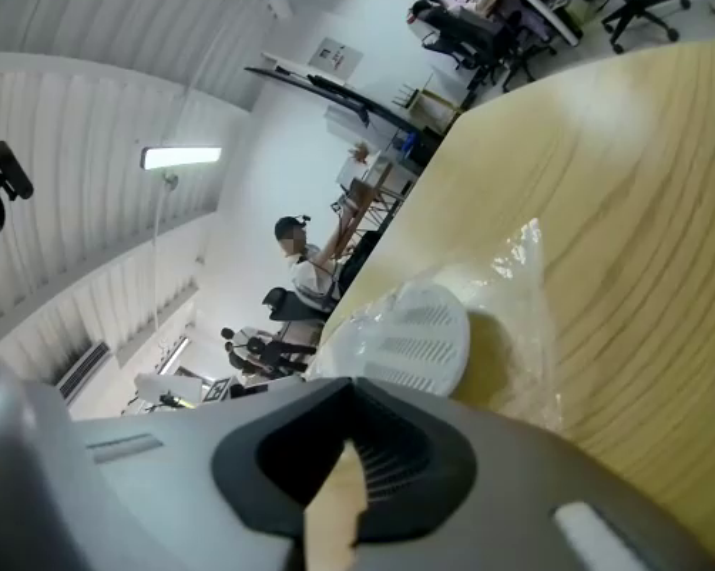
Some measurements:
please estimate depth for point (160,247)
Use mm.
~2492mm.
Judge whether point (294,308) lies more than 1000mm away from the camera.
Yep.
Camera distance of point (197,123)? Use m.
~1.875m.
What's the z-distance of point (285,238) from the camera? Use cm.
~149.3cm.
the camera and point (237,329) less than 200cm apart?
Nope.
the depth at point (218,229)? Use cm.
~347.6cm.
